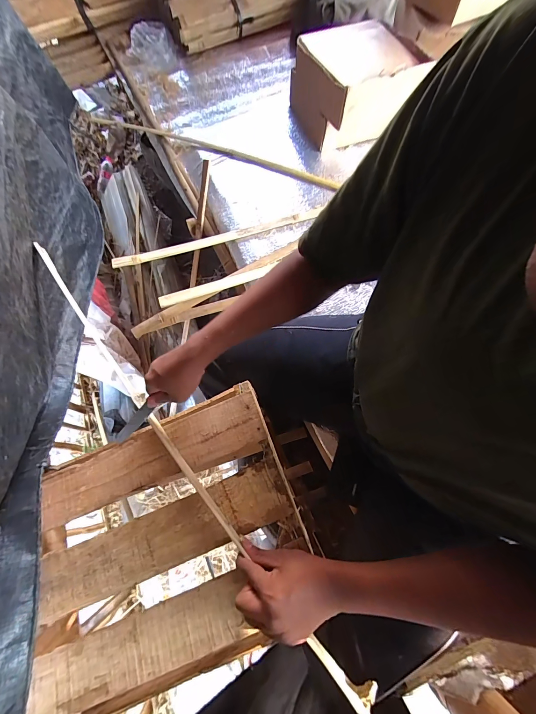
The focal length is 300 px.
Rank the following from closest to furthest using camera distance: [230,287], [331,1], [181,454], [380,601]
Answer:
1. [380,601]
2. [181,454]
3. [230,287]
4. [331,1]

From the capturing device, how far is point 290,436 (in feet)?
2.71

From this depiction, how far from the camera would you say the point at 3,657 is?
38.5cm

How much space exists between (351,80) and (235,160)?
15.54 inches

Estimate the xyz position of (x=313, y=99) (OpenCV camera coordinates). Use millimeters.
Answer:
(128, -726, 850)

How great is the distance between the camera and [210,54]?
1168mm

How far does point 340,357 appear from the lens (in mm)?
556

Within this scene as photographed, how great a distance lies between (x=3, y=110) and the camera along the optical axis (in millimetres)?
593

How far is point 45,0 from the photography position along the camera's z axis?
116.5 centimetres

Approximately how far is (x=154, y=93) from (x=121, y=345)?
3.036 ft

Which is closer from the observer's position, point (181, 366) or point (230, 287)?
point (181, 366)

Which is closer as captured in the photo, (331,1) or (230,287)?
(230,287)

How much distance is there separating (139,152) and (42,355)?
1.80 m

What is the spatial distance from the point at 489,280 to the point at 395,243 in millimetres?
107

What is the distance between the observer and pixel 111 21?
4.177 feet

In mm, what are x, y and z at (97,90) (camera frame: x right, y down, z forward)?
(-1054, -1647, 1868)

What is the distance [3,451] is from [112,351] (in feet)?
2.00

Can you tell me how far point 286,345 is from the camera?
1.952 feet

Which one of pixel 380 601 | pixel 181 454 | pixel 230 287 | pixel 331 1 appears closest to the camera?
pixel 380 601

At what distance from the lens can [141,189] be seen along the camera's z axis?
1523 millimetres

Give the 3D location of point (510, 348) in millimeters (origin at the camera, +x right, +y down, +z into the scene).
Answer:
(160, -5, 199)

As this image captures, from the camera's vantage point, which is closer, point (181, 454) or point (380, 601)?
point (380, 601)

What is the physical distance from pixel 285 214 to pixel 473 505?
792 millimetres
